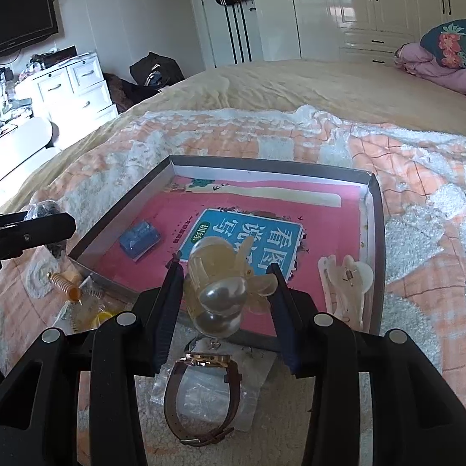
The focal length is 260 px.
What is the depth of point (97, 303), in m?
0.235
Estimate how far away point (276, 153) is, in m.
0.435
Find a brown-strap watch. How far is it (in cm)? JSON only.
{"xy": [202, 397], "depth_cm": 15.3}
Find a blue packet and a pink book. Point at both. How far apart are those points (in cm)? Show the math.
Blue packet: pixel (138, 239), depth ≈ 27.2 cm
Pink book: pixel (256, 220), depth ≈ 29.8 cm
Offset in the image plane ≈ 13.3 cm
Depth offset = 29.8 - 27.2 = 2.6 cm
Distance = √(offset in the image plane² + depth offset²) = √(13.3² + 2.6²) = 13.6 cm
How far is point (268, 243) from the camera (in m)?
0.269
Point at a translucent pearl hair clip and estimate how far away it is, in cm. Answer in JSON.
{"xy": [223, 292], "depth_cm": 8.8}
